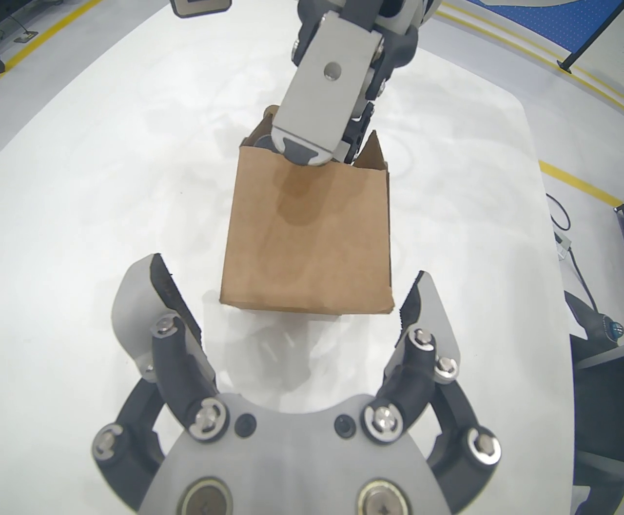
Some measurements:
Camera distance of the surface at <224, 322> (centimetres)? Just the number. 17.0
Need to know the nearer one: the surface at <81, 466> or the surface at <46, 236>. surface at <81, 466>
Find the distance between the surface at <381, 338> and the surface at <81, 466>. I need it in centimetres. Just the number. 21.6
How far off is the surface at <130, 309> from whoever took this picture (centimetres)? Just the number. 8.0
